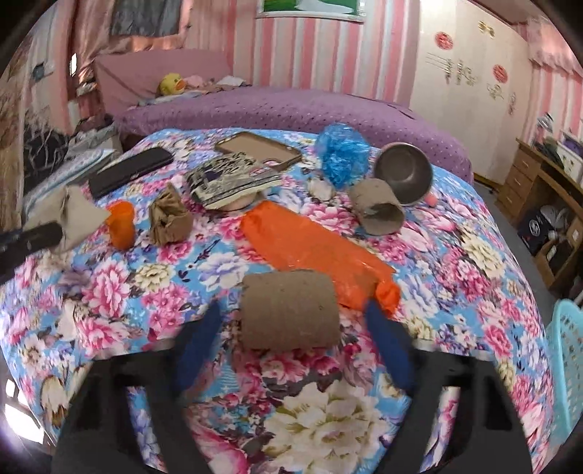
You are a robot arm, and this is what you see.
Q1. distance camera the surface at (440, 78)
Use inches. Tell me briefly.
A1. Estimated at 54.7 in.

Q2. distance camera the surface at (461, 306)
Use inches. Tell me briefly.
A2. Estimated at 5.8 in.

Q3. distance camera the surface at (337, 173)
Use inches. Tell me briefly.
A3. Estimated at 9.6 in.

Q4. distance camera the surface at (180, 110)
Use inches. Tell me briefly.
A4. Estimated at 36.8 in.

